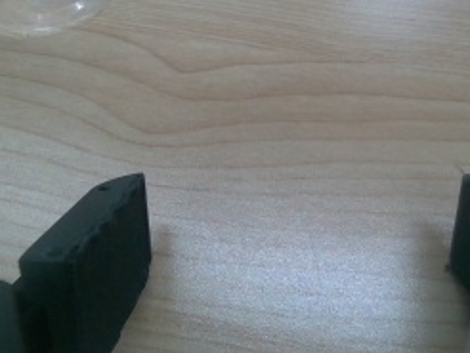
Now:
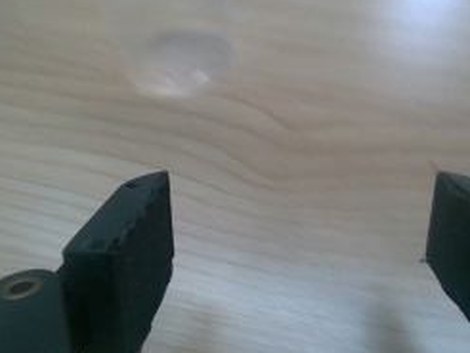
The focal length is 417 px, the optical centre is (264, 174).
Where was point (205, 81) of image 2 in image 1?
[77, 13]
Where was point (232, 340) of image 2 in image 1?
hidden
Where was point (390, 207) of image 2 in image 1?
[288, 160]
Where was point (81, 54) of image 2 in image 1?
out of view
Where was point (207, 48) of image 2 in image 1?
out of view
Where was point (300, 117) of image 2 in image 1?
[190, 55]
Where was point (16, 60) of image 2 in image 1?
out of view
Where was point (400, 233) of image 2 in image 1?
[296, 192]
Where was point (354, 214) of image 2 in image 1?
[243, 172]
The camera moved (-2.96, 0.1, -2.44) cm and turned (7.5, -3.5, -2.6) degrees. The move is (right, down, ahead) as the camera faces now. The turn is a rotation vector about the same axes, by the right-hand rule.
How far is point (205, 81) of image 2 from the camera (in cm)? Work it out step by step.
Match in image 1: (77, 13)
Lens distortion: small
With the camera's turn undone = (77, 13) rotated by (-7.5, 3.5, 2.6) degrees = (119, 69)
Shift in x = 119 - 205 = -86 px
Pixels from centre = 119 - 264 = -145 px
Depth = (focal length · move right - pixels from centre · move ahead) / shift = (417 · (-2.96) - (-145) · (-2.44)) / (-86) = (-1234.32 - 353.8) / (-86) = -1588.12 / (-86) = 18.5 cm
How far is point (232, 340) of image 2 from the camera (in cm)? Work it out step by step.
Match in image 1: hidden, so can't triangulate
Depth by eye ≈ 11.9 cm
